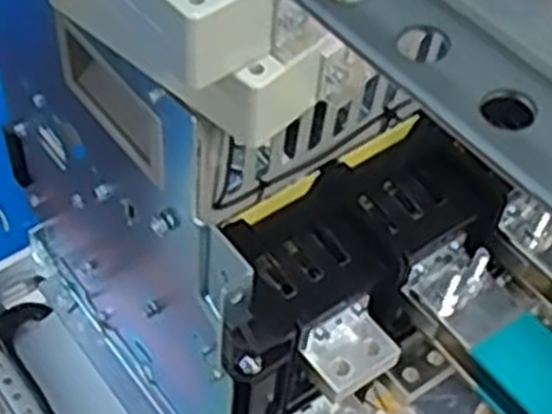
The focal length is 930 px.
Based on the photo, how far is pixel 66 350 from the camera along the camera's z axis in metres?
0.892

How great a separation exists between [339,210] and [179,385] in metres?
0.255

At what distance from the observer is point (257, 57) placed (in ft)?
1.520

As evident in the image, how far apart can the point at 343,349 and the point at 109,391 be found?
287 mm

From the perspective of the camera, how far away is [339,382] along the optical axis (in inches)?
25.97

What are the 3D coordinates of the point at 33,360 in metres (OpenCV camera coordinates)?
(-0.235, 0.149, 0.881)

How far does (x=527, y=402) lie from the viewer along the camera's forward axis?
2.172ft

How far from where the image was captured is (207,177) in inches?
22.40

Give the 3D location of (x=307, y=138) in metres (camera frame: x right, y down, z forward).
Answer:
(0.020, -0.044, 0.614)

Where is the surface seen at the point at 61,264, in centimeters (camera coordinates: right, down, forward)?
(-21.9, 5.9, 93.5)

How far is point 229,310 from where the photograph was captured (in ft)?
1.884

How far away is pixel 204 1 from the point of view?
420 millimetres

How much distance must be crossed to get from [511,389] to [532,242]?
0.412 feet

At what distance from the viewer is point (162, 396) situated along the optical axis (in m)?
0.838

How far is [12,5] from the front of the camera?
2.264 ft

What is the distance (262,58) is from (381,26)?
29.8cm

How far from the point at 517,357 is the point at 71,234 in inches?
19.10
